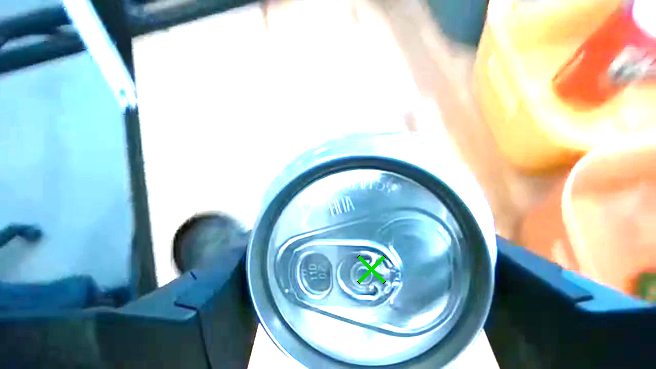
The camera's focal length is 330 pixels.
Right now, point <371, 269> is 3.1 cm from the gripper tips.
